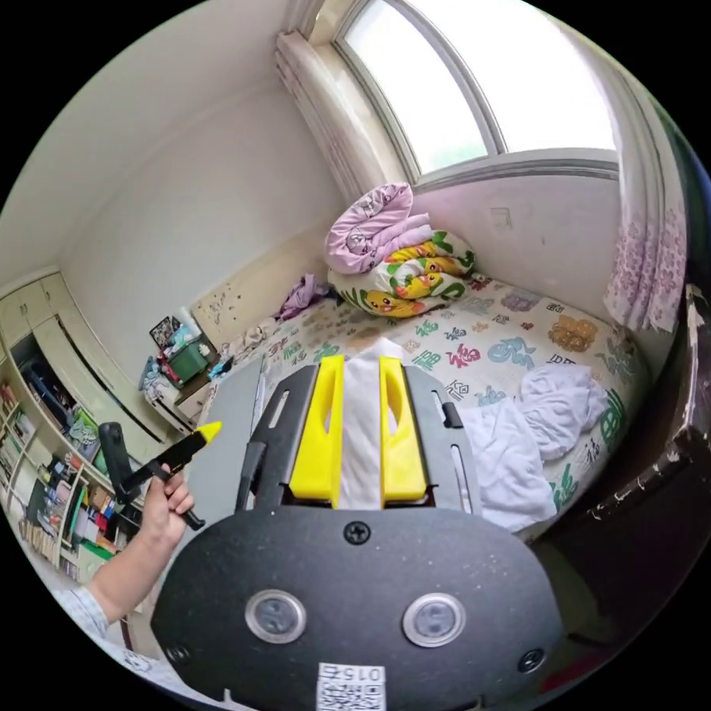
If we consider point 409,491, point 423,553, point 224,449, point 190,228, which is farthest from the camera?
point 190,228

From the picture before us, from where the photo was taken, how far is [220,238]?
2.15 meters

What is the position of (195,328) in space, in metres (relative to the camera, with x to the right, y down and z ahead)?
(-1.929, -0.351, 2.279)

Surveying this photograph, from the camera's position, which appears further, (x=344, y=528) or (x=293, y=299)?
(x=293, y=299)

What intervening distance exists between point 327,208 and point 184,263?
1848 mm

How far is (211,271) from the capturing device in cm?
223.3

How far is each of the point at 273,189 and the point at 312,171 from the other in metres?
0.51

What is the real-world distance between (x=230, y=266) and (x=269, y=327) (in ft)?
3.23

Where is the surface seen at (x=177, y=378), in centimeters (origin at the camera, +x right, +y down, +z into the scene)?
(-213.7, 24.1, 216.0)

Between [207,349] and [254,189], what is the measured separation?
1.97 m

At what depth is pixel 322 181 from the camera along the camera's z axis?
7.186 ft

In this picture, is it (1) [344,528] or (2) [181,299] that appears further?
(2) [181,299]

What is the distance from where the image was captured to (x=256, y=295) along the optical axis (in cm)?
241.0

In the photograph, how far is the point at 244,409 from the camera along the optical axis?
1.12 m

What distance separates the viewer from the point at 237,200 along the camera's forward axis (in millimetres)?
2043

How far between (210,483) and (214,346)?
7.073 feet

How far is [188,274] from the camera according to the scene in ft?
7.13

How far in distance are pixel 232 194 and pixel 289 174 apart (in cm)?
71.2

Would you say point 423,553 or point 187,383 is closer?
point 423,553

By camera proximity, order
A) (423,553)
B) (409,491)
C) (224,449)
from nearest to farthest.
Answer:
(423,553) < (409,491) < (224,449)

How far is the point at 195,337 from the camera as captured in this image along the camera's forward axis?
2.24 metres

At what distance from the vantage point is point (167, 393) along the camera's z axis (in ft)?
6.75

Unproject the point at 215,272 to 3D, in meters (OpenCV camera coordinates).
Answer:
(-1.668, -1.000, 2.251)
